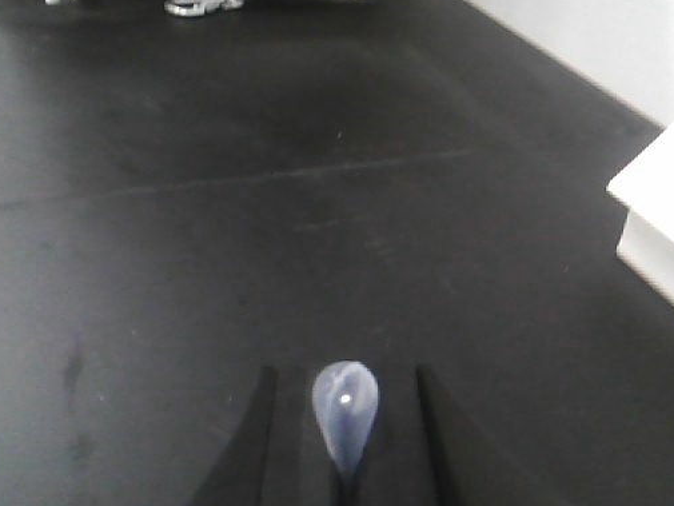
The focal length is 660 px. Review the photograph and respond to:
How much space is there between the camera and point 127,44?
66.6 centimetres

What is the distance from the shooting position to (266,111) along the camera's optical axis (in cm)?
59.2

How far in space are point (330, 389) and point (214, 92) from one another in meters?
0.54

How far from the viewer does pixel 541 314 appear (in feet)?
1.41

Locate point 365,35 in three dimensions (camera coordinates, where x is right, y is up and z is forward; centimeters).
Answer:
(3.3, 25.6, 77.2)

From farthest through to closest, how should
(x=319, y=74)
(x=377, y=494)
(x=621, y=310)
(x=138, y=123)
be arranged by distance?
1. (x=319, y=74)
2. (x=138, y=123)
3. (x=621, y=310)
4. (x=377, y=494)

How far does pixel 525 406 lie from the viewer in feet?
1.21

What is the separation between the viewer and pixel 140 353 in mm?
360

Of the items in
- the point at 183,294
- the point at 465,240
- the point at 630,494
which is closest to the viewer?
the point at 630,494

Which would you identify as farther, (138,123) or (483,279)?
(138,123)

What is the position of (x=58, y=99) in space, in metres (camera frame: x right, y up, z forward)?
(-0.235, 0.130, 0.560)

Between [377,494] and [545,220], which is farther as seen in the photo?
[545,220]

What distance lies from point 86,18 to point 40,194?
32.9cm

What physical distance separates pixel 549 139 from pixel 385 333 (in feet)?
1.06

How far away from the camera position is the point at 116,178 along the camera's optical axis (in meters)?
0.48

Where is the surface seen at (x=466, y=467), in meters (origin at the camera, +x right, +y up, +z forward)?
(0.016, -0.027, 0.085)

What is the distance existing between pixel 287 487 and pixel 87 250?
14.49 inches

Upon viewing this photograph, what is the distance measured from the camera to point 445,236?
48.2 cm

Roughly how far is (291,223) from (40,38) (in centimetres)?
37.0

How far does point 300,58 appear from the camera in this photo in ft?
2.28

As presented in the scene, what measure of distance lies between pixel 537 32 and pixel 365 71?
0.26m

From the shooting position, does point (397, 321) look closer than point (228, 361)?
No

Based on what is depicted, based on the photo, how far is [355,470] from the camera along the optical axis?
0.09 m
